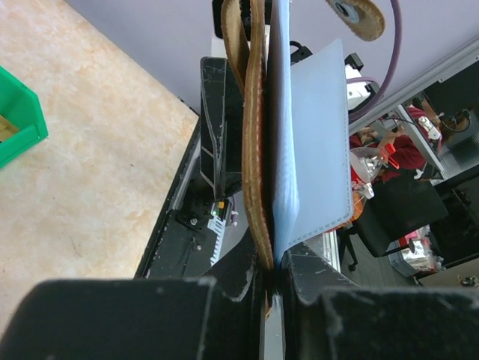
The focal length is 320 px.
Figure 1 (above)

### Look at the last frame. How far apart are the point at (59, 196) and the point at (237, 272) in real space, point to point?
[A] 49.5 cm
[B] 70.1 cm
A

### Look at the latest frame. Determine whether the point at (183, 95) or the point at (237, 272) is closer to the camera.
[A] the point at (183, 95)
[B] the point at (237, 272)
B

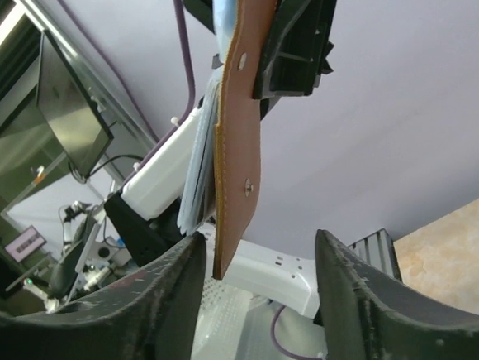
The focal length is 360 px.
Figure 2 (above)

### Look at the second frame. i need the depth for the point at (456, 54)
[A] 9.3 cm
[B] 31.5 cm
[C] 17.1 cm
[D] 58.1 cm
D

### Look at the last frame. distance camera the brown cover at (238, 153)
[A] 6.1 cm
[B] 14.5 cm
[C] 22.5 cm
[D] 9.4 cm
B

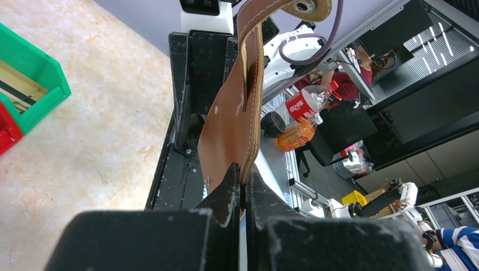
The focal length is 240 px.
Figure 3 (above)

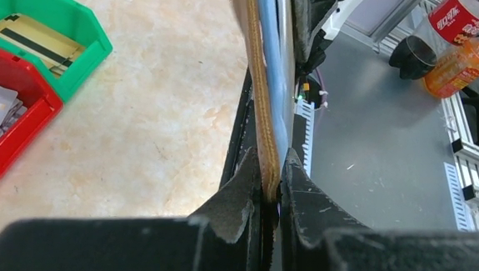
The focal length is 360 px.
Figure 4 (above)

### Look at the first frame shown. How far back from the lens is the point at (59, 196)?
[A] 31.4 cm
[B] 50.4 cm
B

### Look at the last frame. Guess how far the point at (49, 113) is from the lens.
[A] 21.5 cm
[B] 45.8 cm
B

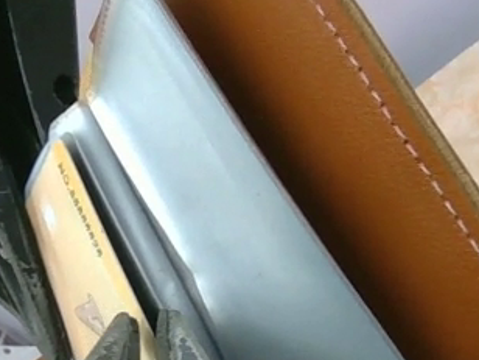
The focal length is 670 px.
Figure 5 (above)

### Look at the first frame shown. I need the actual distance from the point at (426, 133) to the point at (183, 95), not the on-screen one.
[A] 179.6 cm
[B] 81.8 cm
B

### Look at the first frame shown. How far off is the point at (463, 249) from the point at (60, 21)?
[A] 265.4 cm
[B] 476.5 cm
B

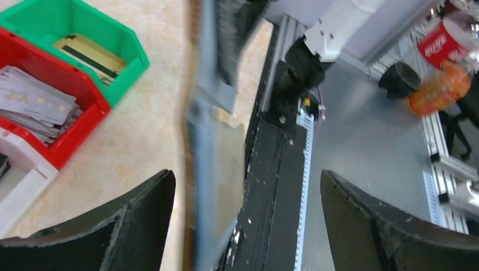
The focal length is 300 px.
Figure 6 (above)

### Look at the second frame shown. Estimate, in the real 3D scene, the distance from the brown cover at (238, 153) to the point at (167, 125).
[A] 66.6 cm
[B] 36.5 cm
A

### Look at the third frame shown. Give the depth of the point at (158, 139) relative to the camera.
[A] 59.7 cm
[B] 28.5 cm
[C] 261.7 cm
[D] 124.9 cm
A

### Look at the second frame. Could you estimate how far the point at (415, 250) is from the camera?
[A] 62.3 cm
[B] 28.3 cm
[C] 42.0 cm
A

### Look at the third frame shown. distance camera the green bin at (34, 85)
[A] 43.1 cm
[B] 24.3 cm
A

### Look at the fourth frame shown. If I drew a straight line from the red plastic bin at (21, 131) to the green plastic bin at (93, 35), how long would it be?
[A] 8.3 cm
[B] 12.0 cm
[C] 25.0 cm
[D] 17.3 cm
D

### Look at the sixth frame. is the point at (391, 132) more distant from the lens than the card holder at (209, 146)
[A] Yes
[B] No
A

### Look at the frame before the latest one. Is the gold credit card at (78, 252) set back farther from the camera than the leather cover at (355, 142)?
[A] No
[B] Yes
B

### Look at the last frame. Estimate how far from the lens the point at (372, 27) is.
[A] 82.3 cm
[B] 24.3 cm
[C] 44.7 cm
A

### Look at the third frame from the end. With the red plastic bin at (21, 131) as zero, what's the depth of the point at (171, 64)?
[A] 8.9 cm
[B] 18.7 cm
B

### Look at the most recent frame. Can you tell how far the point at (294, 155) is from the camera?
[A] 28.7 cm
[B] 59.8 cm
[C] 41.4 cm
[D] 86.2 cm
B

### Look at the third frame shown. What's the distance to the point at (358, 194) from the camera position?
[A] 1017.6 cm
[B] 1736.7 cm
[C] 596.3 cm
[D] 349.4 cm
D

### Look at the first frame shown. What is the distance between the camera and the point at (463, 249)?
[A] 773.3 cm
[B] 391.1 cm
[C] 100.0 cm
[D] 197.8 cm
B

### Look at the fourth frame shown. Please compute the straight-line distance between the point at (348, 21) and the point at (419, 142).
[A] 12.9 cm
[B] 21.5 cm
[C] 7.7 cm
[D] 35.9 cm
D

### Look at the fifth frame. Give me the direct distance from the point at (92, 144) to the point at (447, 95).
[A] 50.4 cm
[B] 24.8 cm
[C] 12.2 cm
A

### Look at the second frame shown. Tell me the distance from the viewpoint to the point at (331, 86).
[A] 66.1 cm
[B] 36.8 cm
A

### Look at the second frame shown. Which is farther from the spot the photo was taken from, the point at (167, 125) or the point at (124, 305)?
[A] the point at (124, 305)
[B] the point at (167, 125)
B

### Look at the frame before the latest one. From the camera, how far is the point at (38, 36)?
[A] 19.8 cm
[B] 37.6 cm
A

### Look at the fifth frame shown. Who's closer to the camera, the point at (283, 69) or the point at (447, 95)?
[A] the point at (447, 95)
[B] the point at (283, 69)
B

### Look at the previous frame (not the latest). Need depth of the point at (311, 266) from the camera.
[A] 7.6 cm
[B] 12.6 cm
B

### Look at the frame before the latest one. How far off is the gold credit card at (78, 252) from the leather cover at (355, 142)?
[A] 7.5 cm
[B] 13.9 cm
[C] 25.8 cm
A

